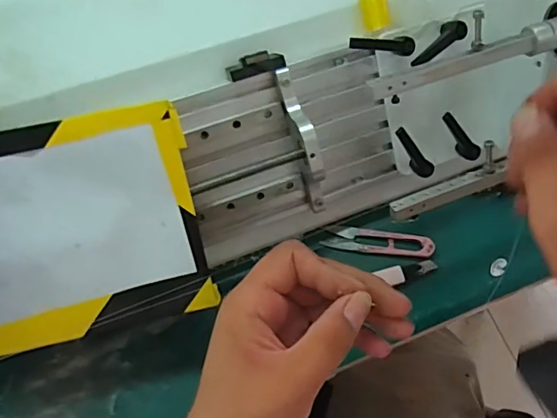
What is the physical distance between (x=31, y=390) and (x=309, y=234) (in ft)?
0.858

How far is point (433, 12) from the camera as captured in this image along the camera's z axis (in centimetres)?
38.8

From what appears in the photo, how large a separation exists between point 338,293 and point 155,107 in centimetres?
17.2

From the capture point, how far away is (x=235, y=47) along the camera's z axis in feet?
1.297

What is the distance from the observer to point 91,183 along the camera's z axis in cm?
34.8

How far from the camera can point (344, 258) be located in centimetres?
44.1

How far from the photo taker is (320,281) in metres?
0.291

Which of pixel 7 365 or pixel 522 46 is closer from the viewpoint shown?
pixel 522 46

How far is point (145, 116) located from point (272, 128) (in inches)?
3.93

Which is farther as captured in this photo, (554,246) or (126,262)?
(126,262)

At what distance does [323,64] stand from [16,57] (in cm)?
22.4

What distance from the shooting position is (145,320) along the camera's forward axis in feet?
1.419

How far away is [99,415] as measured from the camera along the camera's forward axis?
0.405 meters

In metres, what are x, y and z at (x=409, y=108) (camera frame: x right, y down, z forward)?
(0.110, -0.084, 0.412)

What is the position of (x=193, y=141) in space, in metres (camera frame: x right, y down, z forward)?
(-0.061, -0.049, 0.377)

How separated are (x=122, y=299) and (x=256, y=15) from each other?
0.243m

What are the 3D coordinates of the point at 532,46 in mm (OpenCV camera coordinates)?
(164, -105, 311)

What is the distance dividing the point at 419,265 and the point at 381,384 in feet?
0.642

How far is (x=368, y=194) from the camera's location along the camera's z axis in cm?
43.9

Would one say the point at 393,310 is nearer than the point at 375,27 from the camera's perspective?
Yes

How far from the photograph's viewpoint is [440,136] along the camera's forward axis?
0.425 m

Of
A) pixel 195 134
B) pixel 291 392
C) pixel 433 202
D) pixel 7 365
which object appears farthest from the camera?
pixel 7 365

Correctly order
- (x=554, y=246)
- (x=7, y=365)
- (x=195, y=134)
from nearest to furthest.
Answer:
(x=554, y=246)
(x=195, y=134)
(x=7, y=365)
